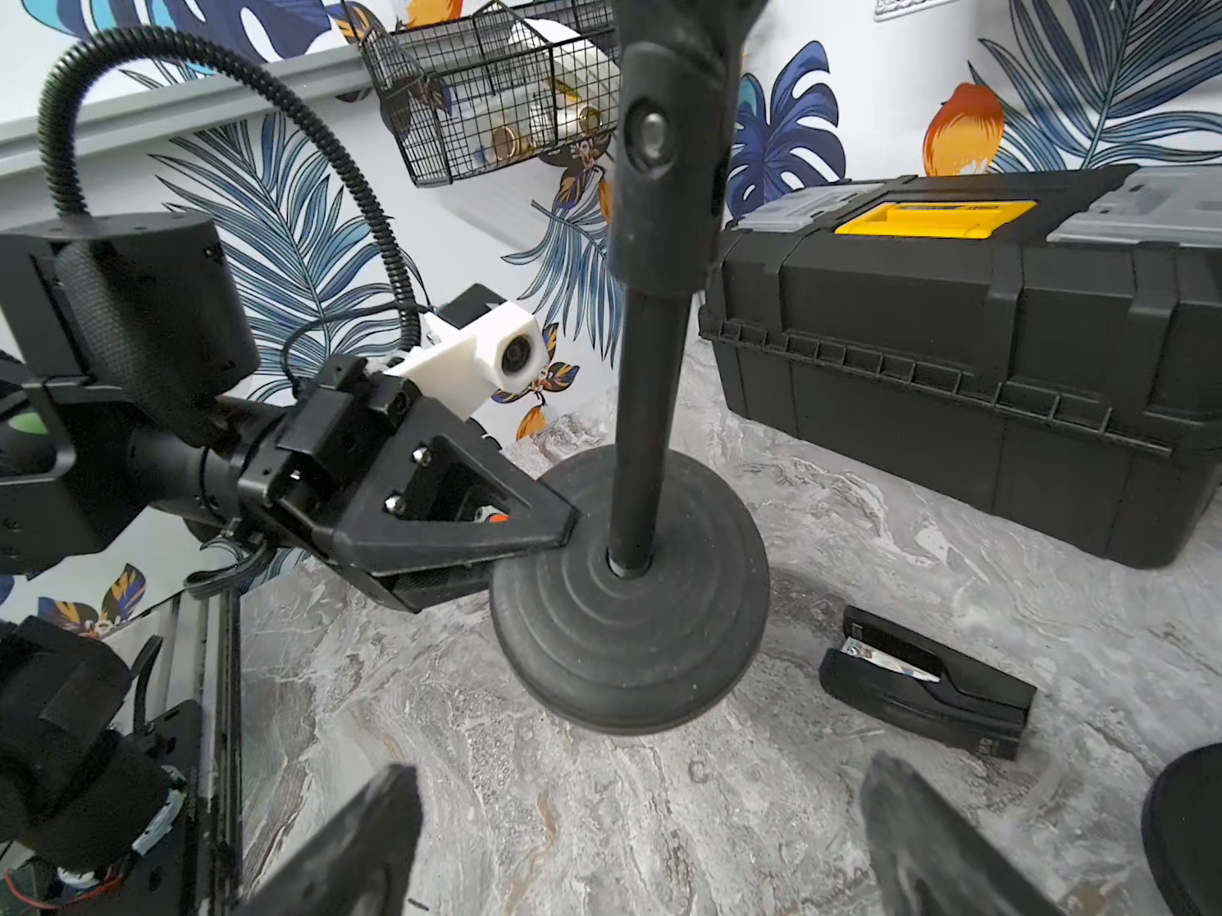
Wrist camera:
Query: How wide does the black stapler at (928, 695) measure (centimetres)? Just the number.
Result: 4.9
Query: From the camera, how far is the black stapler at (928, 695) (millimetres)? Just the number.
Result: 298
